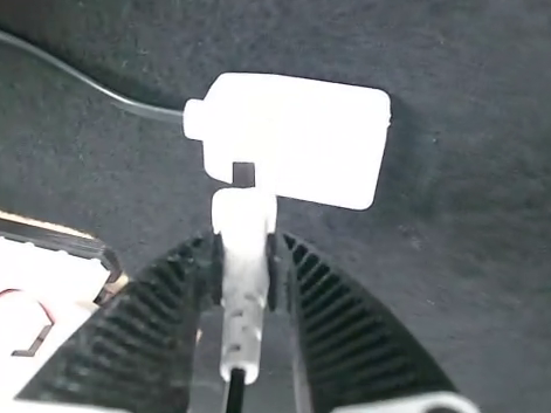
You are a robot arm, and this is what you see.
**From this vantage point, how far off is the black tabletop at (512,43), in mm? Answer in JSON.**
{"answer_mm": 126}

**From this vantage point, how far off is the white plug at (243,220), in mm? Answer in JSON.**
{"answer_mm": 128}

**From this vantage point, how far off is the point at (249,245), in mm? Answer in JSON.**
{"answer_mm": 128}

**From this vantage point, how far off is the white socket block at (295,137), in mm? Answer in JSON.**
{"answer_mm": 137}

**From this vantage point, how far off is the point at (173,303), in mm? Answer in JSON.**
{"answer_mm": 104}

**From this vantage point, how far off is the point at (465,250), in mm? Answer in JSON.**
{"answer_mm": 173}

